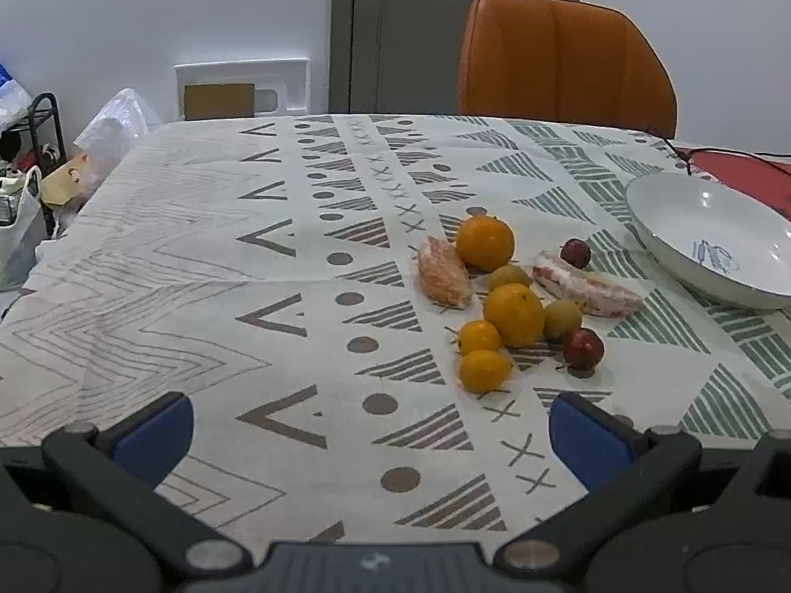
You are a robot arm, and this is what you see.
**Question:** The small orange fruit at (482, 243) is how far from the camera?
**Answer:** About 37.1cm from the camera.

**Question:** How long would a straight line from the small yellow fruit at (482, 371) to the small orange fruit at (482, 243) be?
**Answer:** Roughly 11.6cm.

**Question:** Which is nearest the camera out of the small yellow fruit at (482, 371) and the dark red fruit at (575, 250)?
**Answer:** The closer one is the small yellow fruit.

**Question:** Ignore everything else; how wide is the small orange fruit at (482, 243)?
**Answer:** Looks like 4.3cm.

